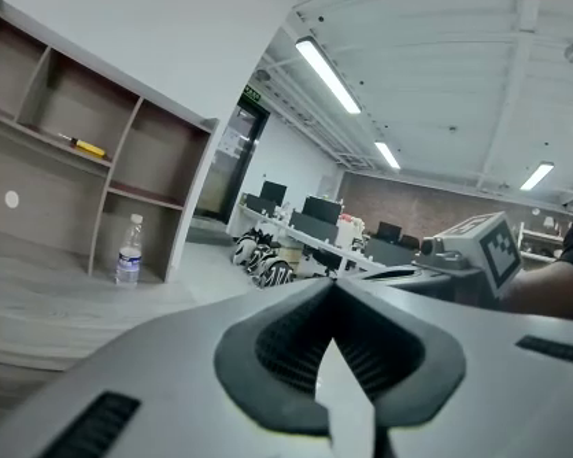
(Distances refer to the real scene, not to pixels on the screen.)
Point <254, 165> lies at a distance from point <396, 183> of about 335 cm.
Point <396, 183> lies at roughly 443 cm from the camera.
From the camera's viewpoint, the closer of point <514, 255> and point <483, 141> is point <514, 255>.
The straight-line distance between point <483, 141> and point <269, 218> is 363 cm.
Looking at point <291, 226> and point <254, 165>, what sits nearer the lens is point <291, 226>.
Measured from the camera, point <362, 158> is 426 cm away.
